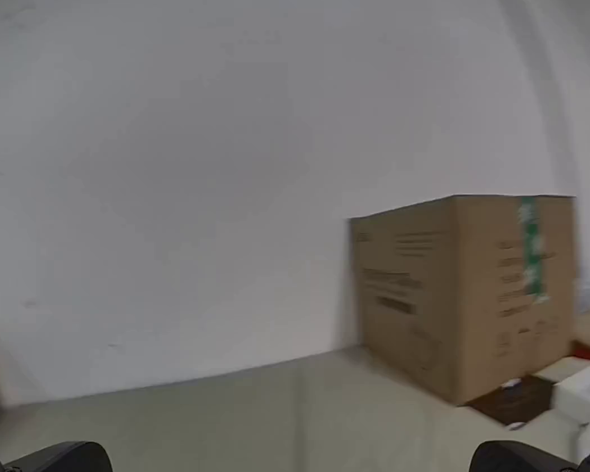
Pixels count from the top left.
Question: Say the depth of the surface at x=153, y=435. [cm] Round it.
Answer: 68 cm

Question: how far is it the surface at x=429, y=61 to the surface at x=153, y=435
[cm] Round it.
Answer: 177 cm

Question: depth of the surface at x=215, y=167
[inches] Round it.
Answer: 44 in

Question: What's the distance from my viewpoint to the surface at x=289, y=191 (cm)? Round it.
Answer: 117 cm

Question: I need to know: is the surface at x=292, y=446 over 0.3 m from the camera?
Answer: yep

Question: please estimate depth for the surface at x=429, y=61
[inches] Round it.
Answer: 50 in

